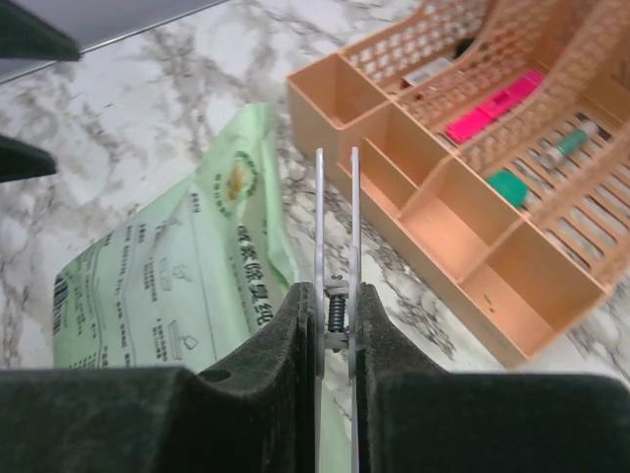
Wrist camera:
* **more distant of the spot at (562, 202) / the spot at (139, 282):** the spot at (562, 202)
* **the spot at (272, 168)/the spot at (535, 45) closer to camera:** the spot at (272, 168)
* **the spot at (63, 173) vs the spot at (65, 288) farther:** the spot at (63, 173)
* **depth reading for the spot at (567, 23):** 18 in
* **the spot at (562, 202)–the spot at (272, 168) distance:** 13 in
